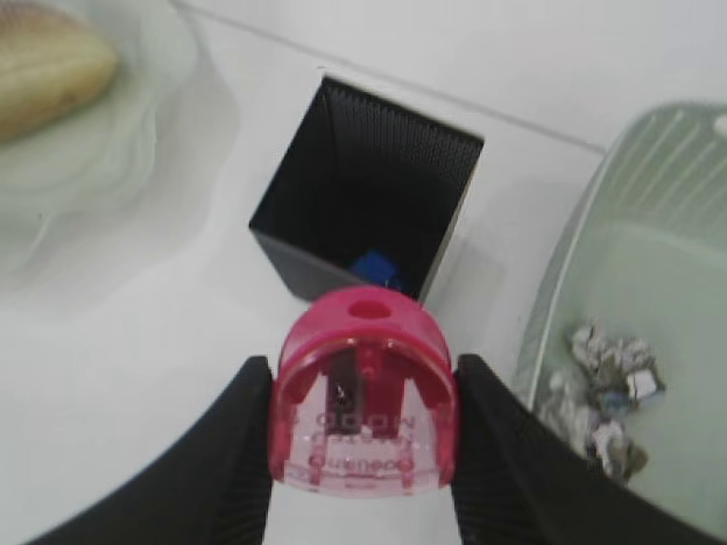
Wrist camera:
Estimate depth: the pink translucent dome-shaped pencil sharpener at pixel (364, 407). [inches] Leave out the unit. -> 3.9
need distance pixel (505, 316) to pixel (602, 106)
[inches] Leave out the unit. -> 5.8
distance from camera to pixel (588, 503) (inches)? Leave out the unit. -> 2.7
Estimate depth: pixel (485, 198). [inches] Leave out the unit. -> 13.2
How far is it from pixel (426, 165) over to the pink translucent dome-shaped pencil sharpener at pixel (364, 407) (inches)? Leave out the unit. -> 7.0
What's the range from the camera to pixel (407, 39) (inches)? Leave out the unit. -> 14.4
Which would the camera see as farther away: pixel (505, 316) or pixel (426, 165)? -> pixel (505, 316)
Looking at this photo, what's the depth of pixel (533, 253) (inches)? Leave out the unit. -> 12.8
